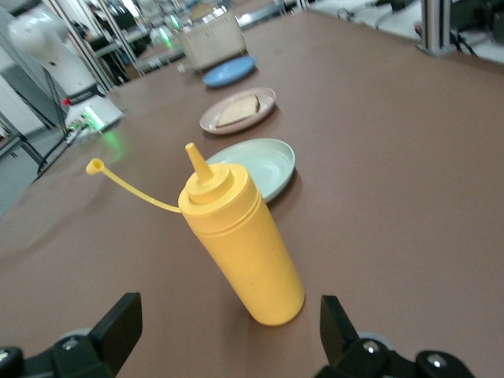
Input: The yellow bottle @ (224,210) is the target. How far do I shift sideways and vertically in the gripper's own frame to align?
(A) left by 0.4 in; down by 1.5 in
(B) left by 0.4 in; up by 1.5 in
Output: B
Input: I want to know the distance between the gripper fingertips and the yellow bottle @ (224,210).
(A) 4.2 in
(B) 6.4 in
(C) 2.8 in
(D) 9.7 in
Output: C
